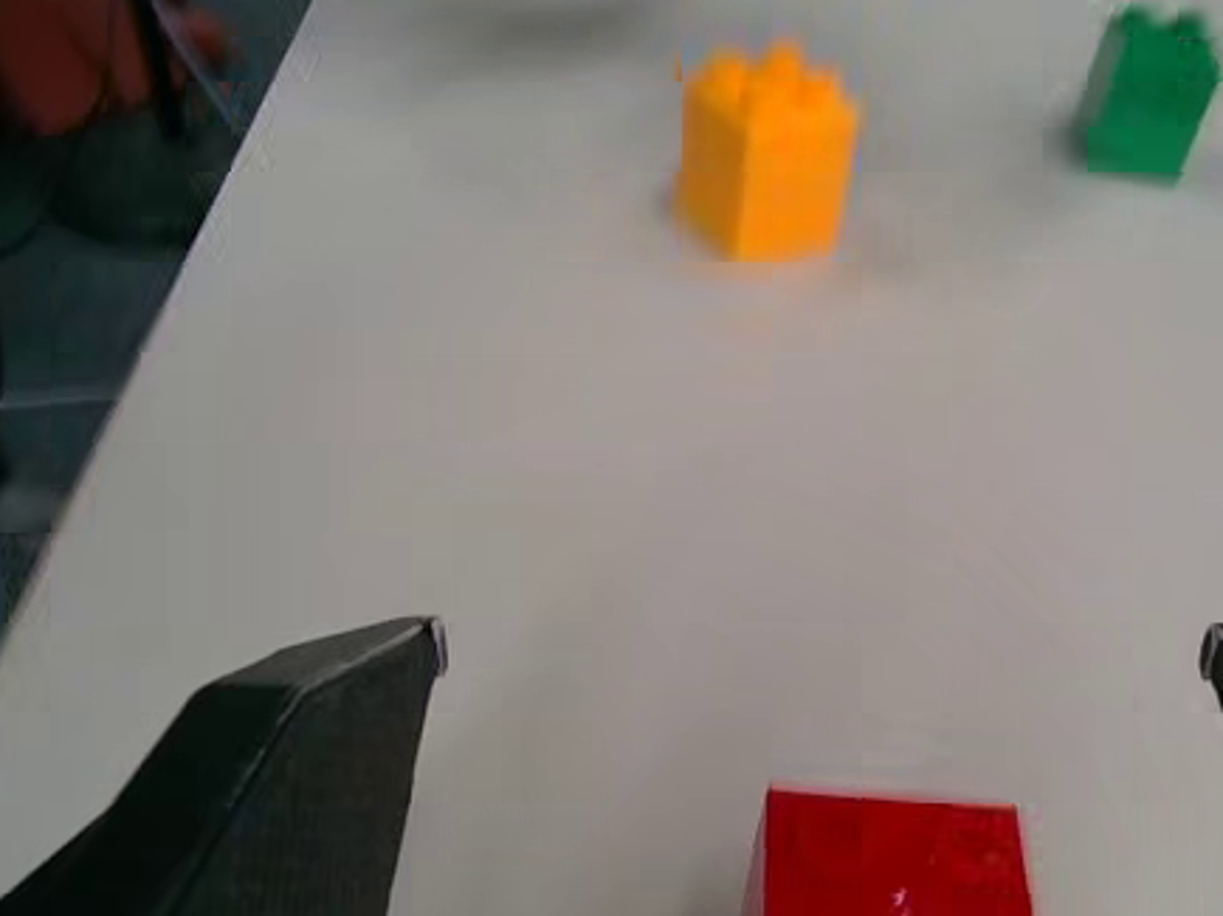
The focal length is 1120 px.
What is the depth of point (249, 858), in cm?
6.4
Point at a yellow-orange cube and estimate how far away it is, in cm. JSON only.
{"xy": [767, 128], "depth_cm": 25.3}
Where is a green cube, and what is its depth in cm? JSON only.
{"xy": [1156, 71], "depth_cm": 32.0}
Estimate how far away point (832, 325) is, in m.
0.270
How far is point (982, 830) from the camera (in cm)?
13.4
